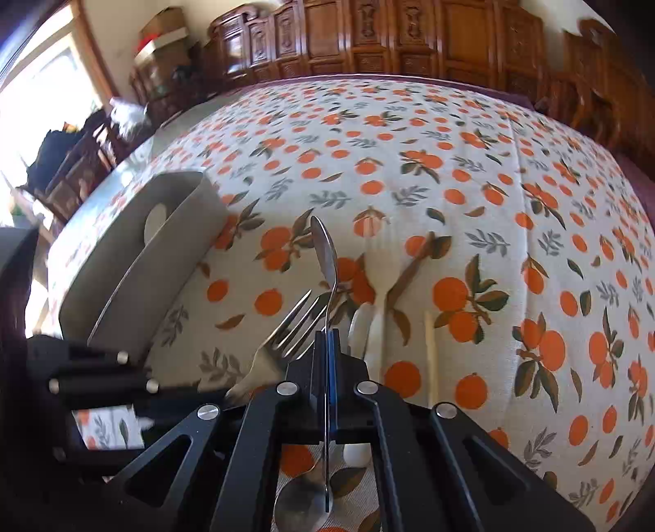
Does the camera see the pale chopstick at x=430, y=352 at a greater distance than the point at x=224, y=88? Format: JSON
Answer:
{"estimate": false}
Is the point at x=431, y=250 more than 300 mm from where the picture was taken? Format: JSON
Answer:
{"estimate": false}
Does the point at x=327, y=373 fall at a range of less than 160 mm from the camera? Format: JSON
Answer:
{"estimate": true}
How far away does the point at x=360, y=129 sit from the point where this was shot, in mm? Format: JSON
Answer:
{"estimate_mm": 294}
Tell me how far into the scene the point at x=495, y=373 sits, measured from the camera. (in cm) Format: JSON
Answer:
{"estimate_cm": 11.6}
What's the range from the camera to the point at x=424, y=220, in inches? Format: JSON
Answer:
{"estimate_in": 7.4}
